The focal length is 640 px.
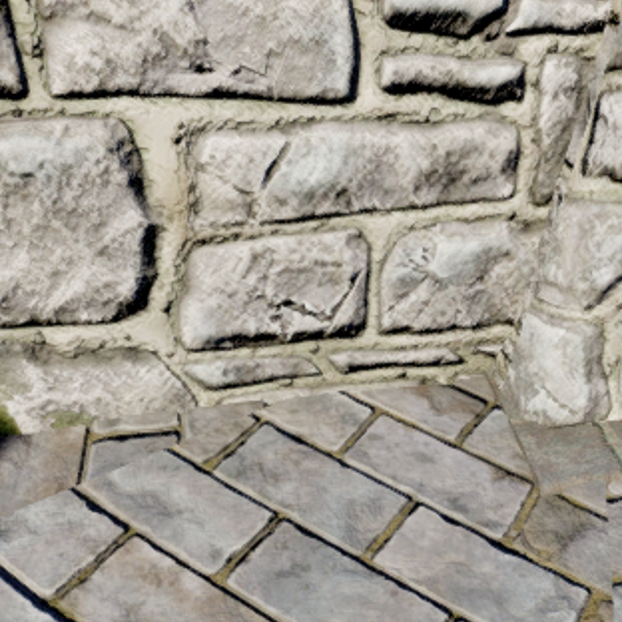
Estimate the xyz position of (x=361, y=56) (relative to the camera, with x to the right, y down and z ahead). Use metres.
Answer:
(0.15, -0.61, 1.70)

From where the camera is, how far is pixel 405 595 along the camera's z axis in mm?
1596

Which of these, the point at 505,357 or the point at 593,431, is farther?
the point at 505,357

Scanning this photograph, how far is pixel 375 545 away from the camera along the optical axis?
1.78 meters

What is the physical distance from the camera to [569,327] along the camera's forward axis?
1.94 meters

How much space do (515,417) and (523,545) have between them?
0.51m

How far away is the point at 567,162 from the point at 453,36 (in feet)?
1.62

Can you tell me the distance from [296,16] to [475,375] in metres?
1.30

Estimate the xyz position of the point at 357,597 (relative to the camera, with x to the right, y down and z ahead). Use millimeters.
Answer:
(124, 761, 1610)

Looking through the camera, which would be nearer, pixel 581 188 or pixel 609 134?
pixel 609 134

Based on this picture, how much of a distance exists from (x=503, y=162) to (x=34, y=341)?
4.79 ft

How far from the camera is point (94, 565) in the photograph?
71.4 inches

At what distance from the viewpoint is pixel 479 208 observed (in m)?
1.95

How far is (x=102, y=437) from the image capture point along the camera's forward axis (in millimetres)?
2190

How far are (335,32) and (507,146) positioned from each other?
1.82ft

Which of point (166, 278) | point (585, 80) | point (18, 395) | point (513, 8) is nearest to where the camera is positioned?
point (513, 8)

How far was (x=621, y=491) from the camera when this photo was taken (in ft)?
6.06

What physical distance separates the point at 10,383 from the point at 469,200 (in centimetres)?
149

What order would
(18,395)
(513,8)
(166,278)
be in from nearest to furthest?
(513,8) < (166,278) < (18,395)

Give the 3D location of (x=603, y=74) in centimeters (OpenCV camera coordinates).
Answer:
(78, -62, 169)

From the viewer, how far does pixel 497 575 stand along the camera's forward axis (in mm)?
1625

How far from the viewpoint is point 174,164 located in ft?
5.93

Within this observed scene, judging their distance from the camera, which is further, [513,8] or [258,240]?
[258,240]
